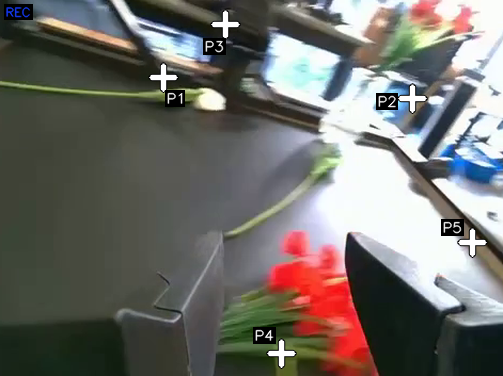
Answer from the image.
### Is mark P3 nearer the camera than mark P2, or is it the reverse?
Mark P3.

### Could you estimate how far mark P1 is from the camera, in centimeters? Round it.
60 centimetres.

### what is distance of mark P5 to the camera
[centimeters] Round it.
50 centimetres.

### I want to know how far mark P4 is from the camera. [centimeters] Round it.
24 centimetres.

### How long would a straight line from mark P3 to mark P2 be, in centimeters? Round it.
256 centimetres.

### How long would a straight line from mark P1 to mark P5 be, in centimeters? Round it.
55 centimetres.

